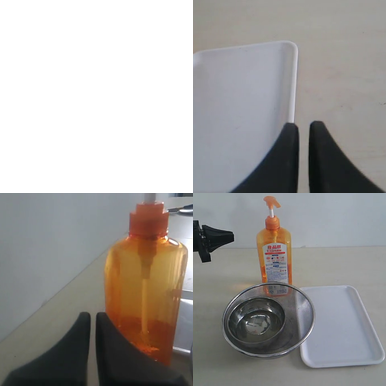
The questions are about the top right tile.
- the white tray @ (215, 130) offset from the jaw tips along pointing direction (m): 0.202
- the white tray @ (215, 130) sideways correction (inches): 4.3 to the left
